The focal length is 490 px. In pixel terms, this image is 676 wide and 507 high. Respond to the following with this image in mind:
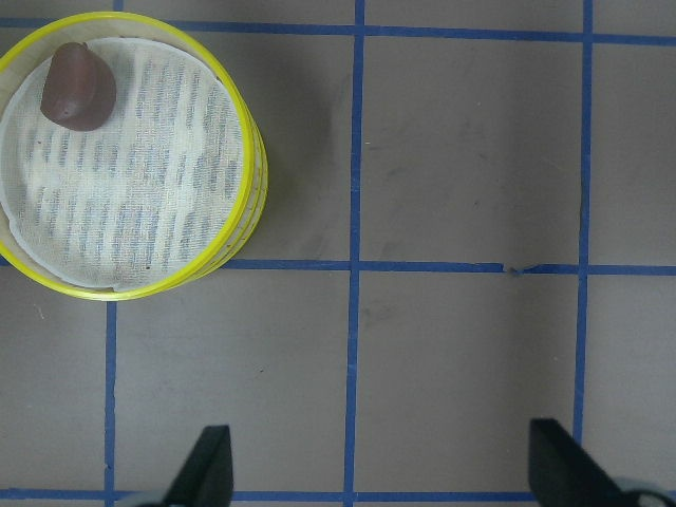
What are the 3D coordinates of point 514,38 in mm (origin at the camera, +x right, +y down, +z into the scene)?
(174, -216, 496)

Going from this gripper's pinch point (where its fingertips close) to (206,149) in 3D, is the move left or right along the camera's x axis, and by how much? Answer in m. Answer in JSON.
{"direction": "left", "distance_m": 0.125}

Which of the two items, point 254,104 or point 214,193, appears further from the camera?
point 254,104

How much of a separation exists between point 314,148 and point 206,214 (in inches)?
5.55

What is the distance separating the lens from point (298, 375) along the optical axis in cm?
49.9

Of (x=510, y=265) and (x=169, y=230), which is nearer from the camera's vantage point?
(x=169, y=230)

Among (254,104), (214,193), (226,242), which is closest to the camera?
(226,242)

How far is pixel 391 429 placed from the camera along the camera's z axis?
50.3cm

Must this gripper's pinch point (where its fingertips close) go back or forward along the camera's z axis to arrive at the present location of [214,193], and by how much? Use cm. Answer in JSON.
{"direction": "forward", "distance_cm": 24.8}

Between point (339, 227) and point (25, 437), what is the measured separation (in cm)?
38.3

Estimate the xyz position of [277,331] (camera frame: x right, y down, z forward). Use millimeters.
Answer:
(-68, 82, 497)

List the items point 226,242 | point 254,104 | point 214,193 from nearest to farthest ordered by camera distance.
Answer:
1. point 226,242
2. point 214,193
3. point 254,104

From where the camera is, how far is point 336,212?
496 millimetres

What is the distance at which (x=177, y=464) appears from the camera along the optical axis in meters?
0.497

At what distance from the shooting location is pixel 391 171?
0.496 metres

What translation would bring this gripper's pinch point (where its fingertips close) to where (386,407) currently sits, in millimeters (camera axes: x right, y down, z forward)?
(32, 102, 343)

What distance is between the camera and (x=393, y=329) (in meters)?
0.501

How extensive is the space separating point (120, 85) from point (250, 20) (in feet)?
0.501

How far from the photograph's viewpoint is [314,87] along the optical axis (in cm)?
49.2

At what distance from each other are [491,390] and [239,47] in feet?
1.424

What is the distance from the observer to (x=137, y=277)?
0.406m

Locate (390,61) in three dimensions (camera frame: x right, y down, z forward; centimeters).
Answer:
(4.6, -19.1, 49.3)

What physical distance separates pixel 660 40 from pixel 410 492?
53.4 cm

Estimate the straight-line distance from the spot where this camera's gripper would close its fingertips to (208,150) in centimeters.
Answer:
31.0

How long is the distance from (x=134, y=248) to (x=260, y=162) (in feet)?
0.422

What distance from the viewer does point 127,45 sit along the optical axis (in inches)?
15.67
